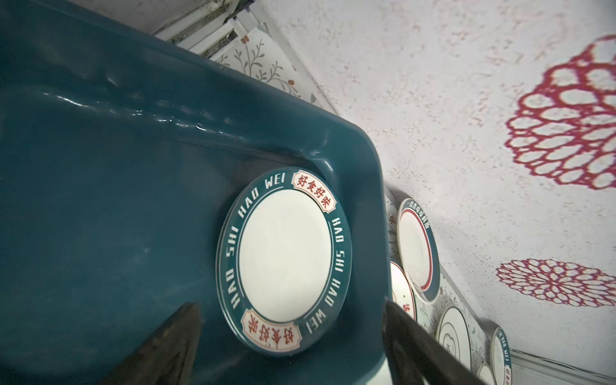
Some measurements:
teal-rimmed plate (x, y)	(287, 252)
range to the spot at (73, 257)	149 mm
